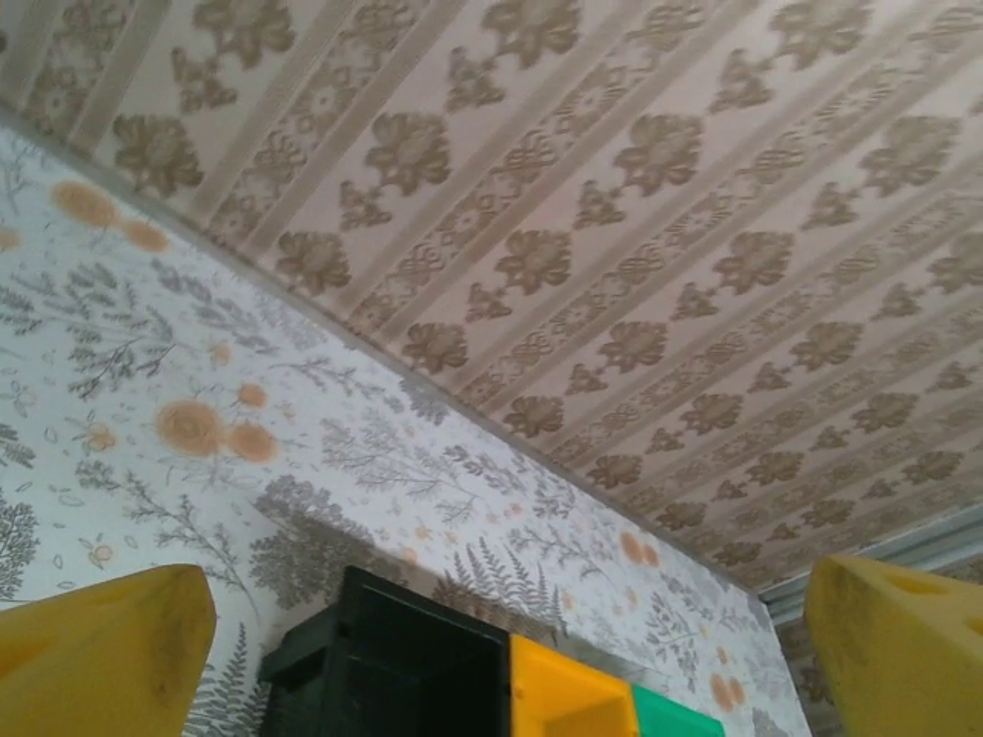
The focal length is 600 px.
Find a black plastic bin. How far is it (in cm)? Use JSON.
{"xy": [390, 664], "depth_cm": 37.6}
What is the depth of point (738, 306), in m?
0.565
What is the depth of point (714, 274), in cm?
54.1
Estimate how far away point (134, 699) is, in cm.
7.6
